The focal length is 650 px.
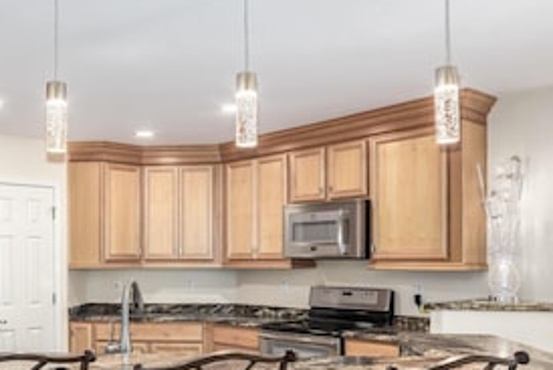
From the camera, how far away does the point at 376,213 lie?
4552mm

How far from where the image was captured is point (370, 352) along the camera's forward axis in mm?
4134

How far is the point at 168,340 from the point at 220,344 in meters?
0.42

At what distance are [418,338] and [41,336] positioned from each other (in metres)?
3.34

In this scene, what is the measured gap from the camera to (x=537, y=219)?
4090mm

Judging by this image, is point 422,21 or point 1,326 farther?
point 1,326

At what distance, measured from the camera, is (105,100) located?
4.08m

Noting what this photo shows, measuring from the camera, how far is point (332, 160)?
4.83m

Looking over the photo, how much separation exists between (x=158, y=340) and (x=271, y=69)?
251 centimetres

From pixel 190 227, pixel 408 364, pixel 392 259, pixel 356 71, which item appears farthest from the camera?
pixel 190 227

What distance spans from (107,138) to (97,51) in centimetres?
209

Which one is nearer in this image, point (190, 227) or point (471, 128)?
point (471, 128)

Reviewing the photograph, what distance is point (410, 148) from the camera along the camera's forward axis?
442 centimetres

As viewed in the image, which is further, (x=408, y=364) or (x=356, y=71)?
(x=356, y=71)

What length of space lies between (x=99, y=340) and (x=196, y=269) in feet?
3.66

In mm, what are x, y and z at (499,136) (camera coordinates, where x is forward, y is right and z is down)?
(4312, 1355, -273)

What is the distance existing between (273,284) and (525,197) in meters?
2.21

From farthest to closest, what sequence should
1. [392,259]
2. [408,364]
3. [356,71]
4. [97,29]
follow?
[392,259] > [356,71] > [97,29] > [408,364]

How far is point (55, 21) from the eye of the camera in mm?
2793

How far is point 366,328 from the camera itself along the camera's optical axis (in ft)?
14.6

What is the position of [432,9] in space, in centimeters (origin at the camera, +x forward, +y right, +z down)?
(286, 61, -69)

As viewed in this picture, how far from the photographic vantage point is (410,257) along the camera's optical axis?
437cm

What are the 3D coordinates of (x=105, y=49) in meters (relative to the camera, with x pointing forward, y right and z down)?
(3.17, -0.83, -0.64)
